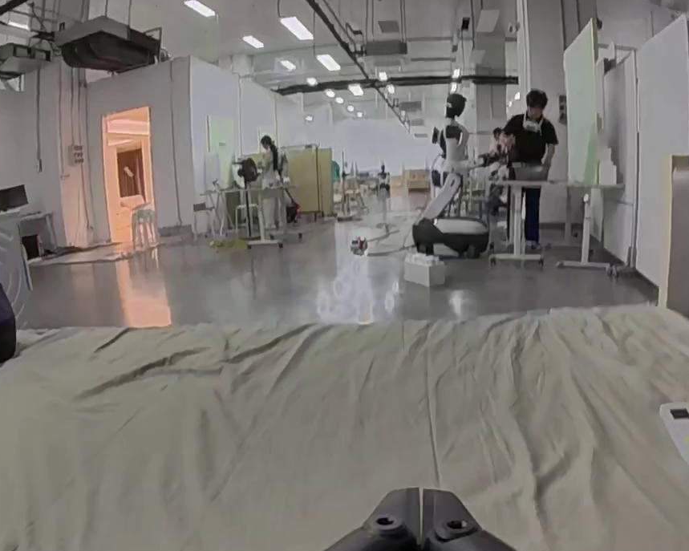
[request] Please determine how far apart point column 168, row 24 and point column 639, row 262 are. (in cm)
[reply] around 760.4cm
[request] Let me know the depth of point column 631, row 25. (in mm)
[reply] around 4922mm
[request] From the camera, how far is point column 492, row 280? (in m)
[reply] around 3.322m
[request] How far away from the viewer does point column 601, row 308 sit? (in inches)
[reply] around 38.4in
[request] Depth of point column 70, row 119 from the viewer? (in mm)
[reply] around 6631mm
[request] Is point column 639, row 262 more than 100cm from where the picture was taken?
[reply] yes
